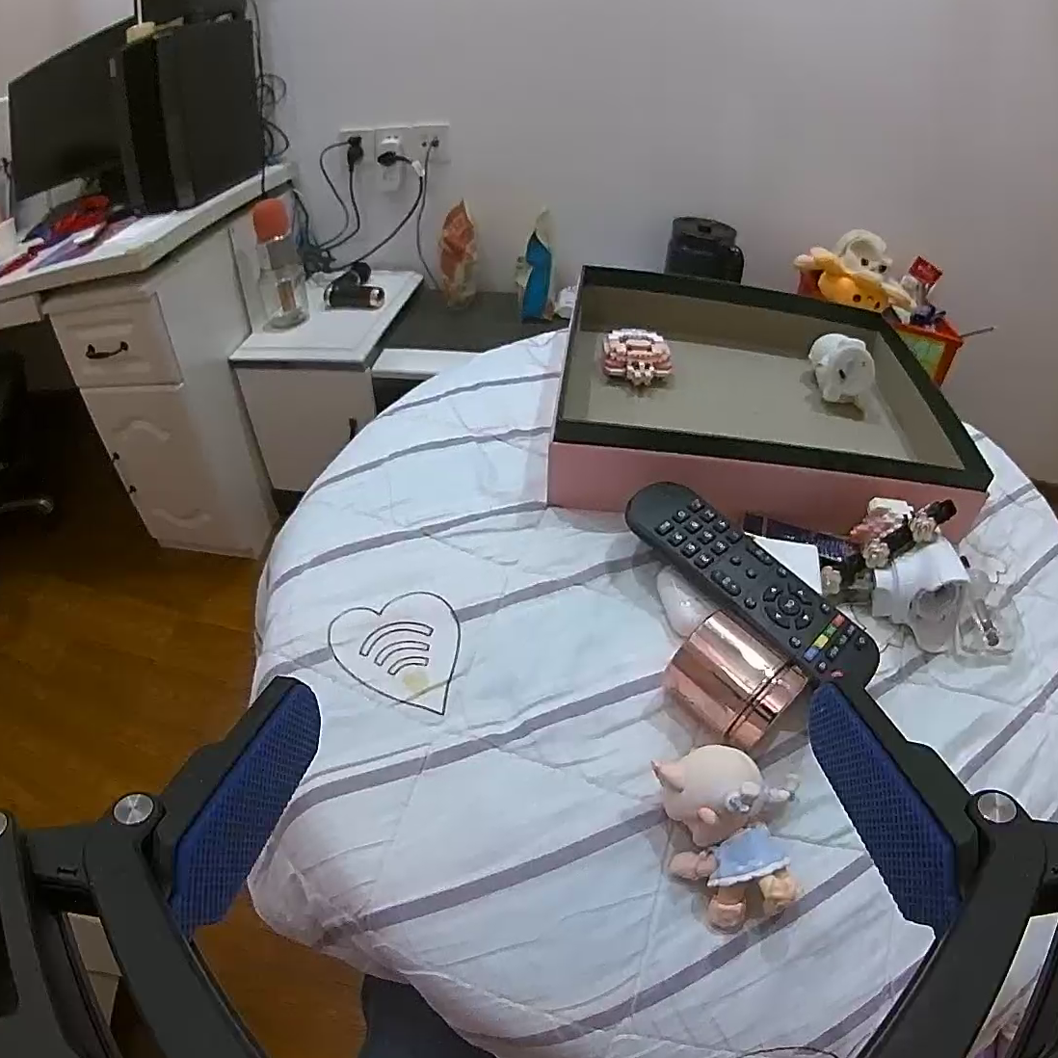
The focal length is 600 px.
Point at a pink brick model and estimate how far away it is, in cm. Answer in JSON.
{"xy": [637, 357], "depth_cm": 42.5}
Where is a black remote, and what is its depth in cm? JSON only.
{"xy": [753, 578], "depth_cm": 27.5}
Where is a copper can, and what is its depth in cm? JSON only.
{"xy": [733, 677], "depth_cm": 23.0}
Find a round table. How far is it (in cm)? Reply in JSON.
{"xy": [478, 552], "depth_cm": 31.5}
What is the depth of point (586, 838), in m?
0.210
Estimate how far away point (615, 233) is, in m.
1.158
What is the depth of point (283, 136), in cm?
102.6
